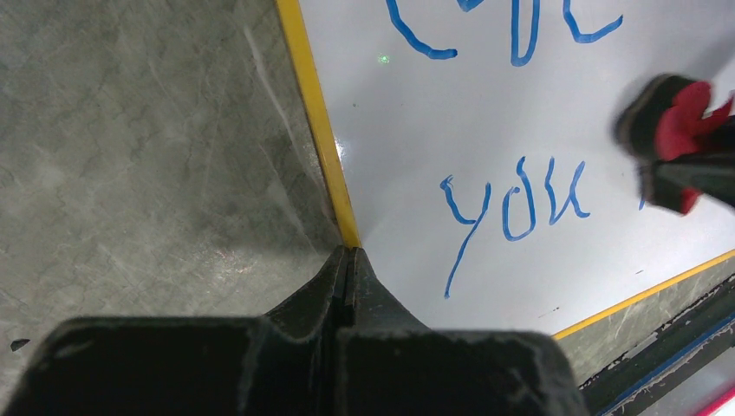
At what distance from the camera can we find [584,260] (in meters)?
0.210

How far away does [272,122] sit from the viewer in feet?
0.400

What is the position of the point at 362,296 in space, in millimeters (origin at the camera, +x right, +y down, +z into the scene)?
(-1, 21, 93)

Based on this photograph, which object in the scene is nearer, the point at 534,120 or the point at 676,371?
the point at 534,120

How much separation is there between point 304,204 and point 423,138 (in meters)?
0.051

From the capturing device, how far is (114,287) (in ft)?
0.427

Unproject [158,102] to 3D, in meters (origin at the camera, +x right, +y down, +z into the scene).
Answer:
(-0.061, -0.031, 0.108)

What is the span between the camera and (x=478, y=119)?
0.144 metres

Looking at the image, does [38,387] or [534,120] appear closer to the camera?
[38,387]

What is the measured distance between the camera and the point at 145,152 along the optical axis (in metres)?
0.114

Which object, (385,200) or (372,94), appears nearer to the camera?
(372,94)

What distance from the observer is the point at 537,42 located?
13.7 centimetres

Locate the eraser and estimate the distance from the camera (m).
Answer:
[679, 126], 0.149 m

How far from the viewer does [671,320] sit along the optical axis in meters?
0.295

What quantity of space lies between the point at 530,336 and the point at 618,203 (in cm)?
20.2

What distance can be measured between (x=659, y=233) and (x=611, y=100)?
112 mm

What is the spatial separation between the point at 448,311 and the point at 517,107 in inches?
4.12

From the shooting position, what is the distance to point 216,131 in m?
0.118
